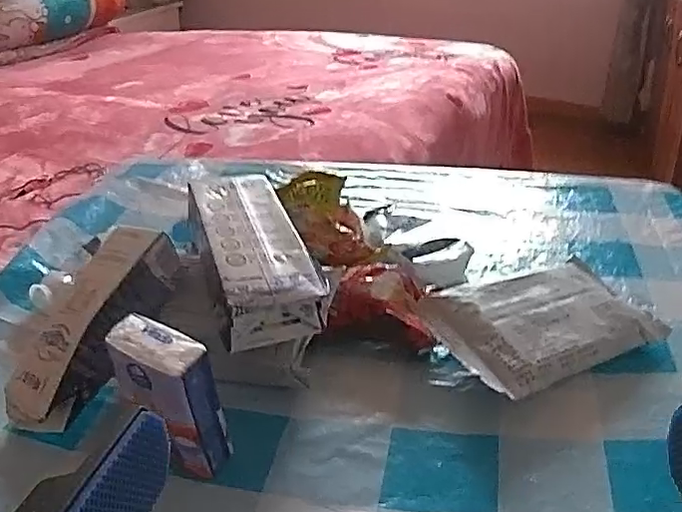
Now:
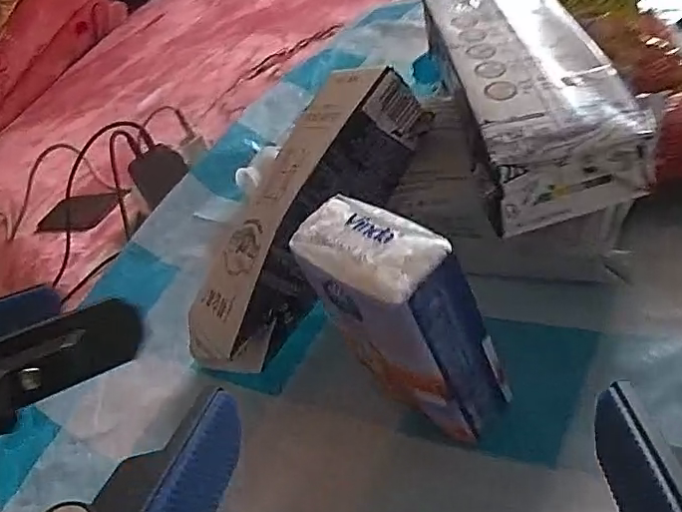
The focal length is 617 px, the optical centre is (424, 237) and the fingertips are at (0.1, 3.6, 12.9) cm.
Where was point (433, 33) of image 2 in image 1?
[193, 210]
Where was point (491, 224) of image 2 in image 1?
[223, 343]
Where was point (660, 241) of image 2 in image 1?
[332, 363]
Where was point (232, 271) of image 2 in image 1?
[44, 359]
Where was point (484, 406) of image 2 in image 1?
[217, 454]
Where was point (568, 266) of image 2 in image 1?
[268, 375]
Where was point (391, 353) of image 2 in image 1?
[165, 411]
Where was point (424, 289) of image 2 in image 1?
[190, 371]
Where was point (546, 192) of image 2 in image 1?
[259, 325]
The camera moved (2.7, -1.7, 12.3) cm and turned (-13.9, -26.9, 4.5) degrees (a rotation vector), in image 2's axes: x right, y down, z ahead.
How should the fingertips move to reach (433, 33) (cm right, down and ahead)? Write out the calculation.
Match in image 1: (193, 210)
Lens distortion: too large to triangulate
Depth by eye ≈ 25.8 cm
Right of the camera ≈ 0.4 cm
Down from the camera ≈ -8.9 cm
From the fingertips = (right, down, depth) - fingertips = (0.4, -8.9, 25.8) - (0.1, 3.6, 12.9) = (0.3, -12.5, 12.9) cm
Would the fingertips close on that exact spot? no
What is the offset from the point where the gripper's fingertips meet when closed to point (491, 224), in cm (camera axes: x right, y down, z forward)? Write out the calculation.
Match in image 1: (223, 343)
Lens distortion: too large to triangulate
Depth by eye ≈ 20.5 cm
Right of the camera = (x - centre x) * depth / focal length = (491 - 424) * 20.5 / 617 = 2.2 cm
Down from the camera = (y - centre y) * depth / focal length = (224 - 237) * 20.5 / 617 = -0.4 cm
From the fingertips = (right, down, depth) - fingertips = (2.2, -0.4, 20.5) - (0.1, 3.6, 12.9) = (2.1, -4.0, 7.6) cm
Would the fingertips close on that exact spot? no
